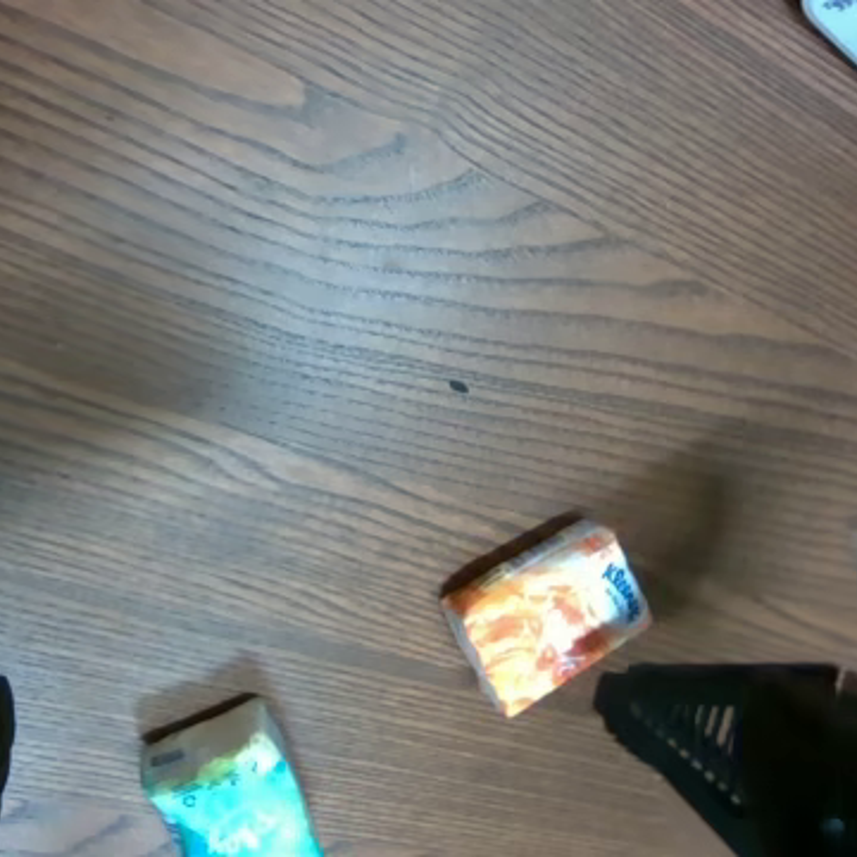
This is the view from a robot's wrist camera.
Query: Right or left: which way to slide the gripper toward the teal packet at (215, 772)?
Result: left
Query: What is the projected distance from the fingertips to the teal packet at (215, 772) along the approach direction? [cm]
Result: 12.5cm
Query: Looking down the gripper's axis, how far ahead of the tips is the orange packet at (548, 610)? [cm]
Result: 17.8cm
Query: I'm the arm. In my wrist camera, how far is the teal packet at (215, 772) above or below where I'm pointing? [cm]
Result: down by 16.2cm
Query: Does the orange packet at (548, 610) appear on the right-hand side relative to the gripper? Answer yes or no.
Result: yes
